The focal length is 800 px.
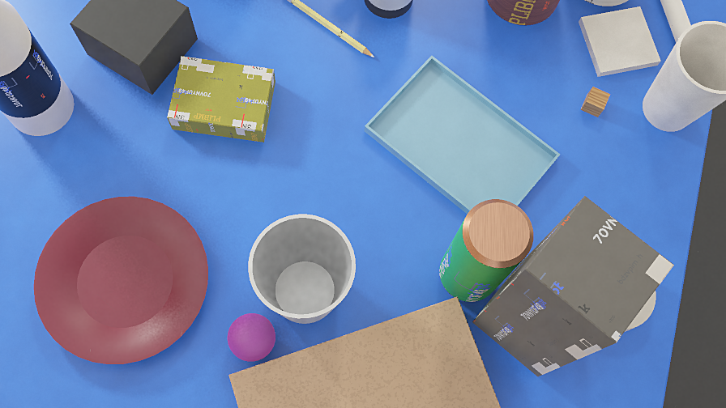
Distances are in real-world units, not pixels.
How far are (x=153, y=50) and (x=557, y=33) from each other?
39.0 centimetres

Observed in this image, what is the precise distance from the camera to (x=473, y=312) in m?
0.706

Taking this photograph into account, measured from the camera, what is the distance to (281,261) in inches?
27.01

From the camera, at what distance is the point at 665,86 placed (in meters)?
0.711

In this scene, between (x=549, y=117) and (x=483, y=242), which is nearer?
(x=483, y=242)

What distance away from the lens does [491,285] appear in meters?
0.643

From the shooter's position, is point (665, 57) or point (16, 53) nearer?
point (16, 53)

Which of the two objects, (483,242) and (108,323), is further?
(108,323)

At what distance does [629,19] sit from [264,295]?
460 mm

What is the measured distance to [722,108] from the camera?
152.8 cm

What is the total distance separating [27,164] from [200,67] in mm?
180

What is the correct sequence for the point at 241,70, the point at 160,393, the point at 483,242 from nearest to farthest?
the point at 483,242 < the point at 160,393 < the point at 241,70

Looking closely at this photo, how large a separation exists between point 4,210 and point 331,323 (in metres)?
0.309

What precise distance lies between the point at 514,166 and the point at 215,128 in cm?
27.7

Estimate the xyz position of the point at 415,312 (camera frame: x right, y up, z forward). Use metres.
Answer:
(0.044, -0.091, 0.676)

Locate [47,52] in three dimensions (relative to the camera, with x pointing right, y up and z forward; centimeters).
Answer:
(-30.1, 14.5, 76.6)

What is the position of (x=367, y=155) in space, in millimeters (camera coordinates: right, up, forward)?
(4, 45, 747)

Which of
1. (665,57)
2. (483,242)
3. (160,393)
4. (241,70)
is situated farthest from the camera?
(665,57)

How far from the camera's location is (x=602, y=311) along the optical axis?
20.05 inches

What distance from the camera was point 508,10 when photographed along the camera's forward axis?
0.778 metres

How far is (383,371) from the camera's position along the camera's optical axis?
0.660 meters

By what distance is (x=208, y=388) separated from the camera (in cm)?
67.5

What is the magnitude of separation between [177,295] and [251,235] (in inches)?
3.30
